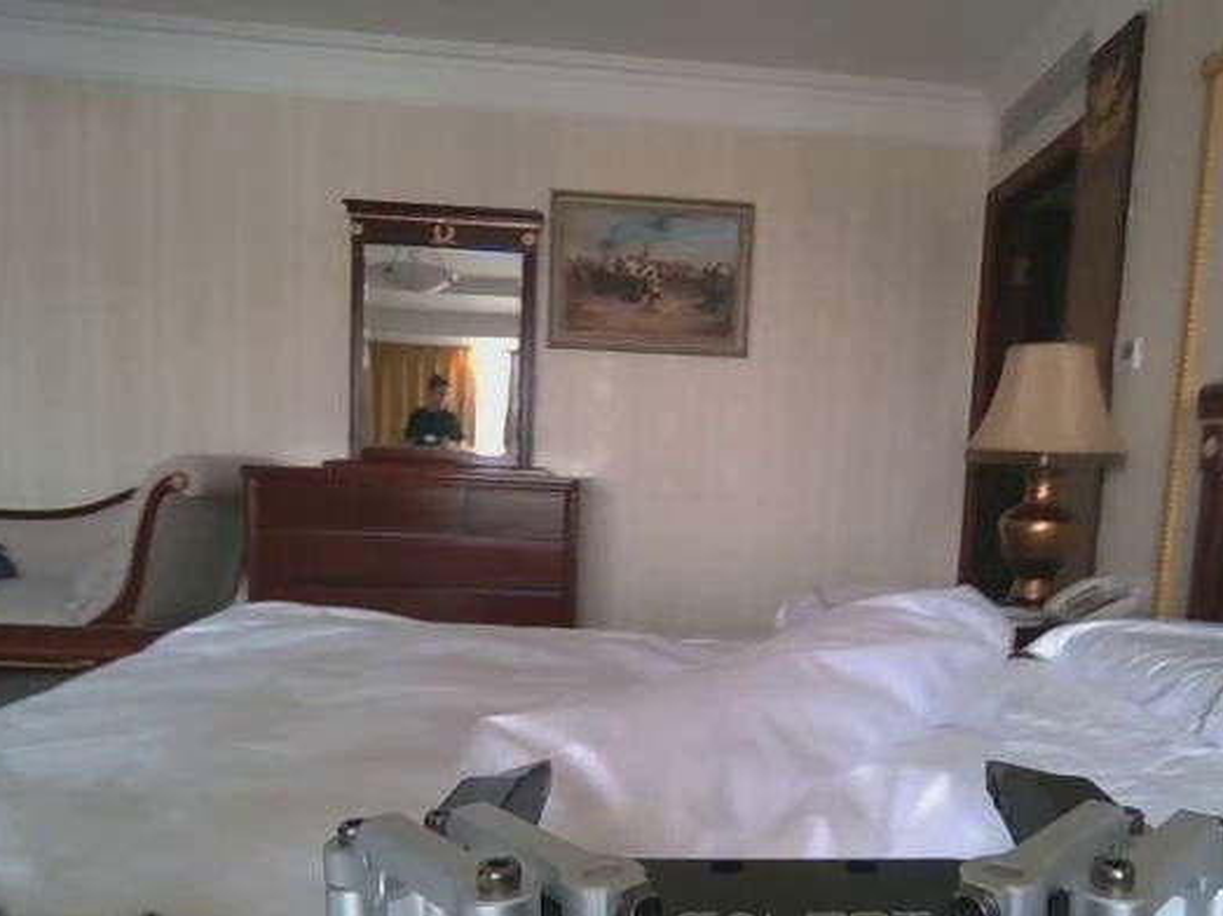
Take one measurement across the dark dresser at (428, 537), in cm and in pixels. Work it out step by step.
Actual span ≈ 112.6 cm
Opposite edges: (250, 525), (575, 547)
Apparent span = √((575 - 250)² + (547 - 525)²) = 326 px
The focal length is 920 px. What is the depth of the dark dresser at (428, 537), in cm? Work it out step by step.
Depth = focal length · actual span / apparent span = 920 · 112.6 / 326 = 317.8 cm
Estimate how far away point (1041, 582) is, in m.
2.576
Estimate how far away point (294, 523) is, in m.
3.194
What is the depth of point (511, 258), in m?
3.571
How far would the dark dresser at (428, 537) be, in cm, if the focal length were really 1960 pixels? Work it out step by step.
Depth = focal length · actual span / apparent span = 1960 · 112.6 / 326 = 677.0 cm
